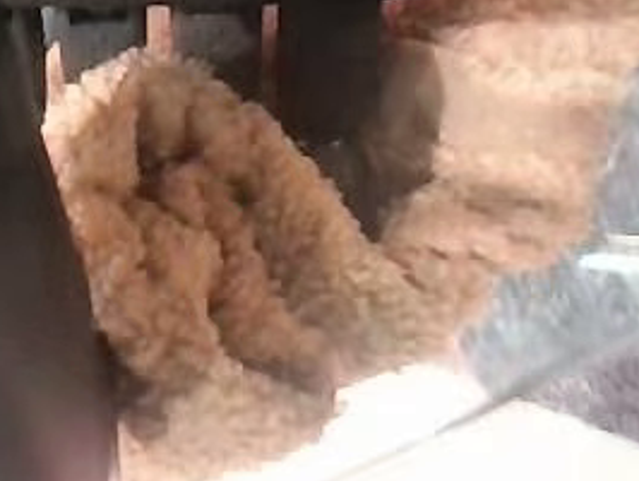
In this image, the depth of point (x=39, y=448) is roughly 3.1 inches.
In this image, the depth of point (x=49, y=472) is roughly 3.2 inches.
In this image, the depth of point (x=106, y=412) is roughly 3.4 inches.
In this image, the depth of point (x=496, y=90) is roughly 3.9 inches.
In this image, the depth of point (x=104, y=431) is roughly 3.4 inches.
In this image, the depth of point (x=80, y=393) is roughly 3.2 inches.
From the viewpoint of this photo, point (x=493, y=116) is 4.0 inches away.
